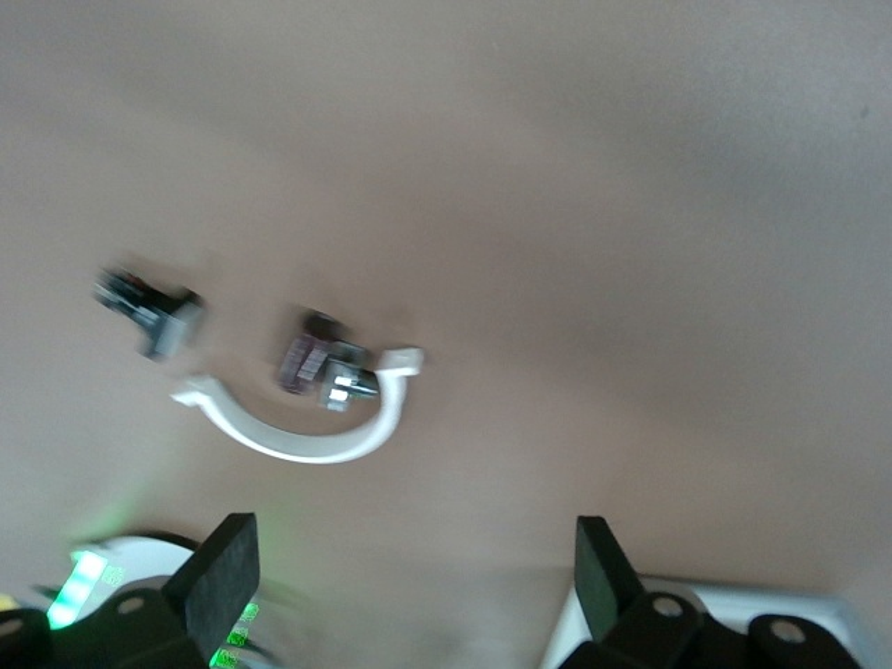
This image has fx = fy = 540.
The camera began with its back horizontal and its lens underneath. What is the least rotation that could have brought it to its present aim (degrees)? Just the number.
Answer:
35
